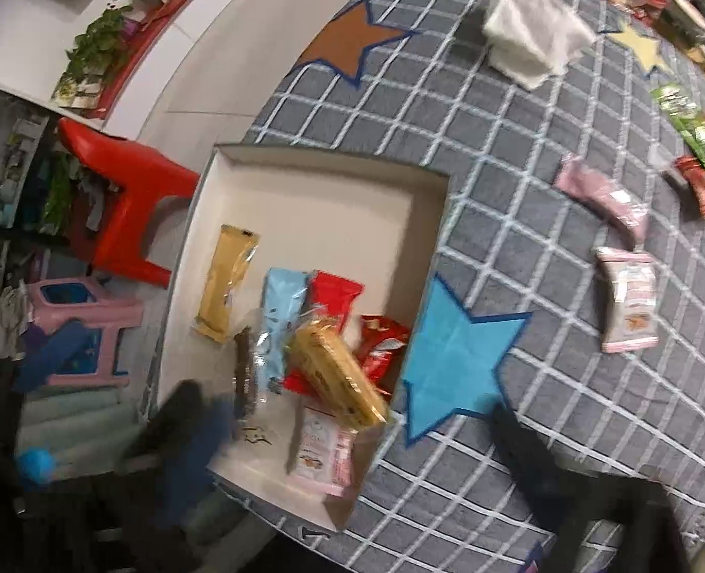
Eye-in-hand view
### Tell me how far it is between the pink-and-white packet at <325, 449> and the grey checked tablecloth at <533, 173>.
277 mm or so.

### Depth reading at the grey checked tablecloth at <533, 173>?
Around 219 mm.

### How much distance lies between the surface at <457, 45> and the surface at <455, 138>, point to point?
Roughly 123 mm in a straight line.

### How far are the surface at <147, 258> and the surface at <108, 289> from each other?
About 303 mm.

### In the actual world, the surface at <573, 303> is how far from the surface at <495, 79>?
Looks like 213 mm.

### Along the viewing direction, how far away is the pink-and-white packet at <325, 449>?
Around 221 mm.

### How much distance separates the camera from the surface at <573, 303>?
It's roughly 205 mm from the lens.

### What's the depth of the surface at <108, 289> in this frame?
The camera is 1082 mm from the surface at <108, 289>.

